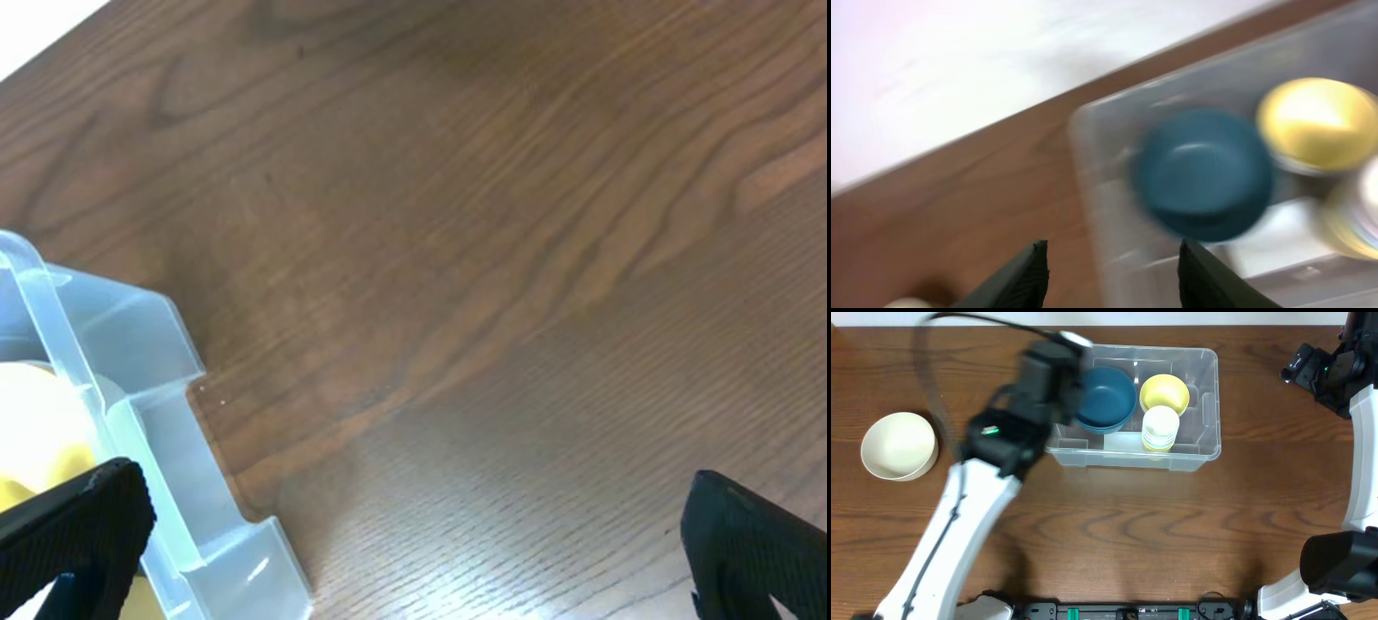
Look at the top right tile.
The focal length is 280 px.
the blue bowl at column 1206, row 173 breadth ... 158 mm.
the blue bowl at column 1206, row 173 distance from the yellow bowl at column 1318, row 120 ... 161 mm.
